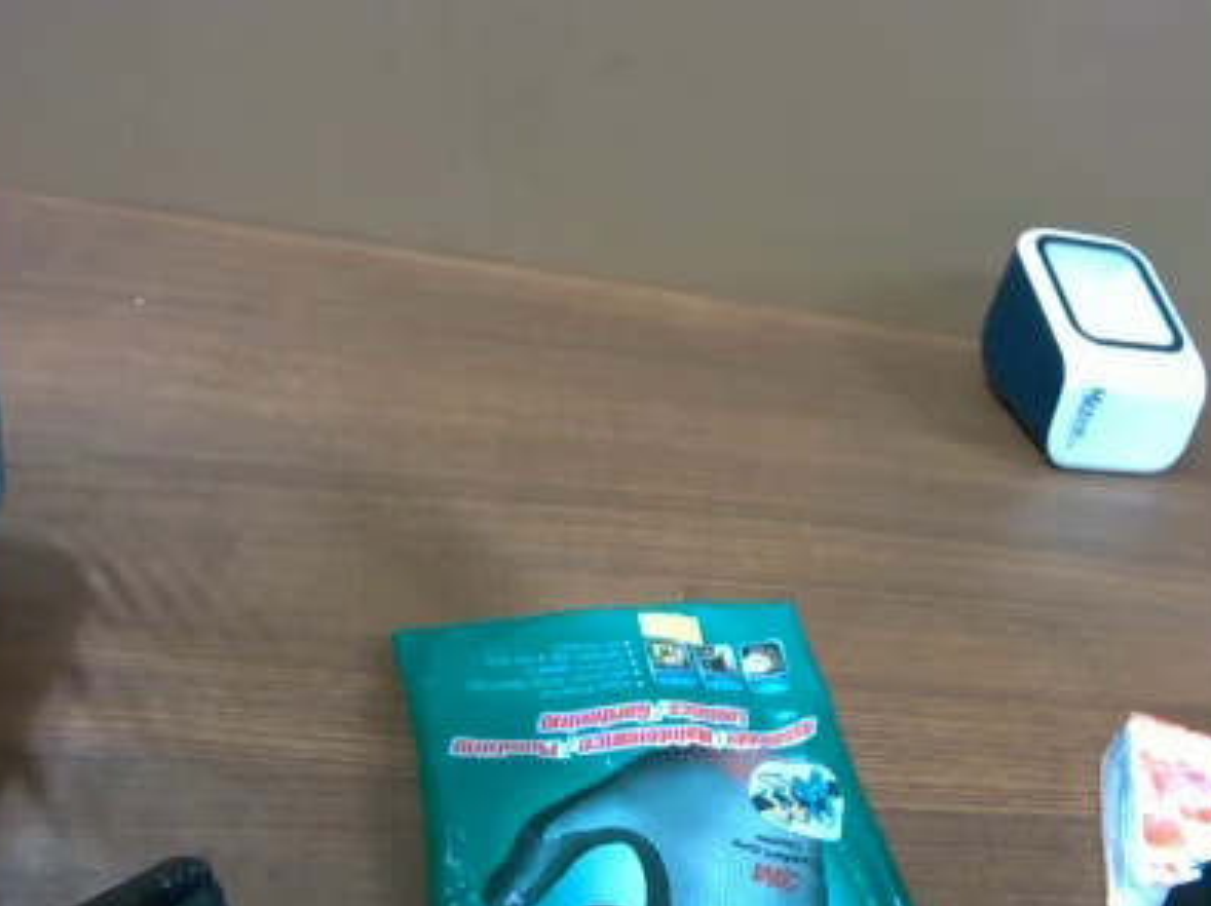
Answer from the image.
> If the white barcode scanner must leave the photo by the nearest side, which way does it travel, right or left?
right
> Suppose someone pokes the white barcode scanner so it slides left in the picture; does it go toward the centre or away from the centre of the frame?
toward the centre
